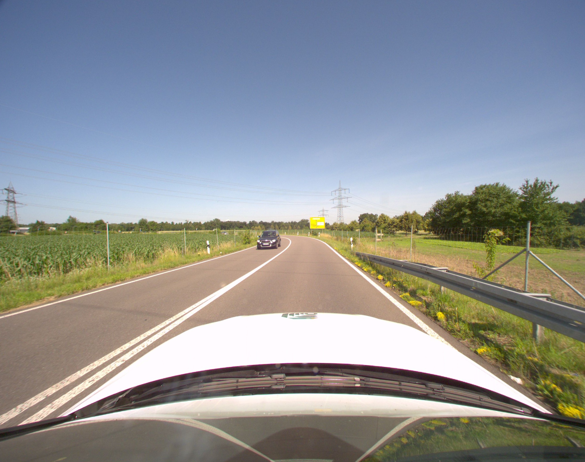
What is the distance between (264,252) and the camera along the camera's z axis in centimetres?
1563

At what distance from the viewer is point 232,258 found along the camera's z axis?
12.9 m

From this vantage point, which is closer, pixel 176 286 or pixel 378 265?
pixel 176 286

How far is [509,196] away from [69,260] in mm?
48834

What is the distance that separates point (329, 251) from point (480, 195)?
31638 millimetres

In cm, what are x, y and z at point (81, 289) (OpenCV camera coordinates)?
(-599, 165, 610)

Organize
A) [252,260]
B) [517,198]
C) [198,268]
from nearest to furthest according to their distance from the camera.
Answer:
[198,268] → [252,260] → [517,198]

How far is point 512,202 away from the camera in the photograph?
1300 inches

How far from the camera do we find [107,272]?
26.6ft

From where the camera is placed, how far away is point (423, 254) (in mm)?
21958

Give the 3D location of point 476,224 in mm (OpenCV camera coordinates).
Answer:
(27601, -731, 33554)

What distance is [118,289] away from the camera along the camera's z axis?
609cm

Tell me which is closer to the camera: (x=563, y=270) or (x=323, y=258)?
(x=323, y=258)

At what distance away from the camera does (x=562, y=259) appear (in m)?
17.1

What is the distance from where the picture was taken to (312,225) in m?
49.7

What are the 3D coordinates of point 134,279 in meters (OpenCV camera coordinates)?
(-5.55, 1.68, 7.50)

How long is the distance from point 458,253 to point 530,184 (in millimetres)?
17422

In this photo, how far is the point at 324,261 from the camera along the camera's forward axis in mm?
10467

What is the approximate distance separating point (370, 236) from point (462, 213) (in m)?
19.5

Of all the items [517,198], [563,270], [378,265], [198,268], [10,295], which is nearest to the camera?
[10,295]

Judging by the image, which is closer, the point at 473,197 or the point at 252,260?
the point at 252,260

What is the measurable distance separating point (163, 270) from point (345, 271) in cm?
749

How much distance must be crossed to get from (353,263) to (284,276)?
3694 millimetres
